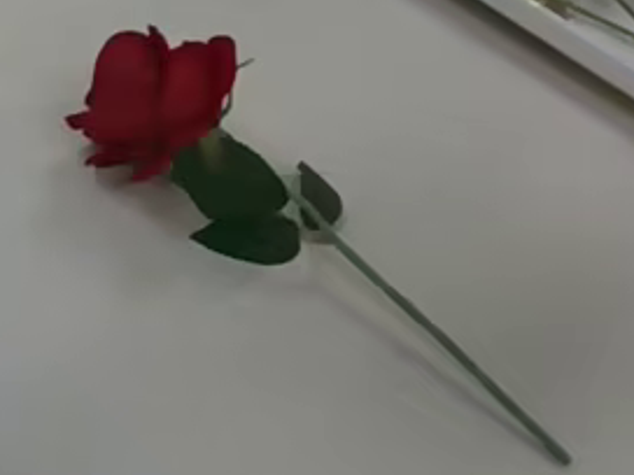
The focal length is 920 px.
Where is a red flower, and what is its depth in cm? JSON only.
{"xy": [138, 98], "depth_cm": 43.7}
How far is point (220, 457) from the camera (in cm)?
38.7
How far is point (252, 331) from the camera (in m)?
0.442
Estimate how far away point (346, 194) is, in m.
0.547
